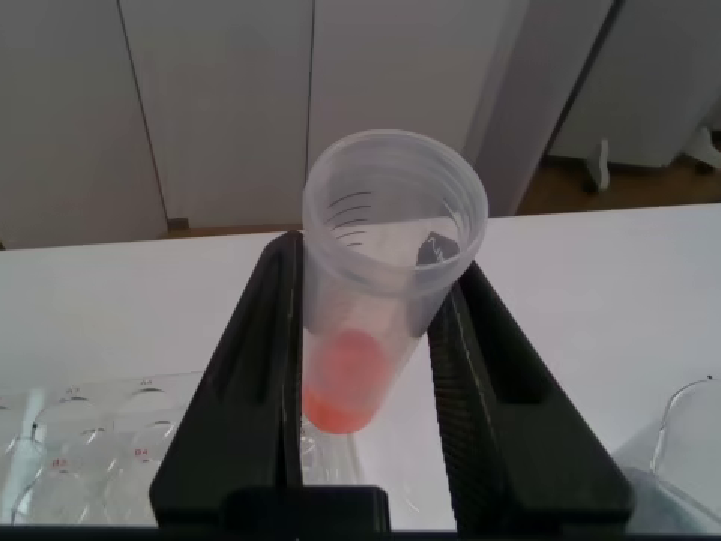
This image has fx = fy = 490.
Input: Now determine: the surface at (36, 185) or the surface at (449, 191), which is farther from the camera?
Output: the surface at (36, 185)
Input: Can you estimate how far the surface at (89, 120) is from the surface at (113, 256)?
Output: 833mm
Input: Give me the range from the camera to the surface at (218, 468).
Output: 66mm
Input: From the camera, how far is the surface at (89, 120)?
Output: 1023mm
Input: Estimate depth: the surface at (128, 200).
Output: 1213mm
Input: How far away does the surface at (573, 347) sit from the point where this was shot?
Output: 368mm
Input: If I'm looking through this camera, how far away is the surface at (113, 256)?
Output: 371mm
